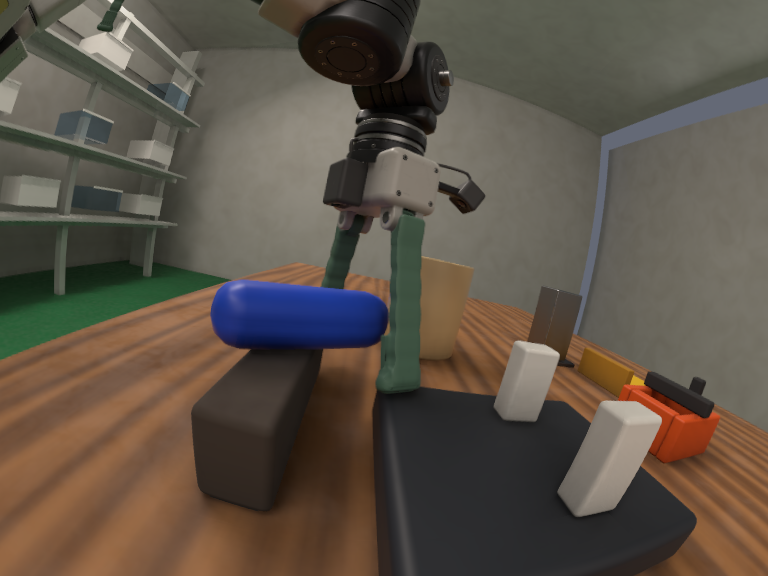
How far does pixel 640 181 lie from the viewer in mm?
4129

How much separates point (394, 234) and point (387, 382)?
0.333 feet

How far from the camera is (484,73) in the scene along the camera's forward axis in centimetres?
405.2

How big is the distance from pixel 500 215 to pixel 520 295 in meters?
1.34

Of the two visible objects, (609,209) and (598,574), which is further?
(609,209)

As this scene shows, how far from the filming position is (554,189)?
15.542 feet

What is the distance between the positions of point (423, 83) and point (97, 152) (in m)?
3.35

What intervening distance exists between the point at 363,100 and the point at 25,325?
9.172 ft

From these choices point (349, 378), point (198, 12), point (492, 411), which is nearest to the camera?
point (492, 411)

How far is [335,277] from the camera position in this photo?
315mm

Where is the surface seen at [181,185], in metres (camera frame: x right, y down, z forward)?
(-3.360, -1.701, 4.416)

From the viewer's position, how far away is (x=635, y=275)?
4153 mm

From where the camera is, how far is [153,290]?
9.973 ft

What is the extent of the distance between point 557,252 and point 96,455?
5.74m

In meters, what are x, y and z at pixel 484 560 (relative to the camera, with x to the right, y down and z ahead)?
(0.036, 0.098, 0.082)

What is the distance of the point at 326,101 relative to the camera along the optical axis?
14.347 ft

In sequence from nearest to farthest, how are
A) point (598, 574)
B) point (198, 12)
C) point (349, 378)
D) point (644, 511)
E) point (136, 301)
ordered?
point (598, 574), point (644, 511), point (349, 378), point (136, 301), point (198, 12)

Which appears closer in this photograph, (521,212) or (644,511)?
(644,511)

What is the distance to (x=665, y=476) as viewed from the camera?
0.562 feet

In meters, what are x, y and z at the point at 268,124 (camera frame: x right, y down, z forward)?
(-1.812, -2.566, 4.374)

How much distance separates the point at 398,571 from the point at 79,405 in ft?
0.70

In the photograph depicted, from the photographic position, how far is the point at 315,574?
0.09 meters

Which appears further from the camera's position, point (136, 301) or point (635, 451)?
point (136, 301)
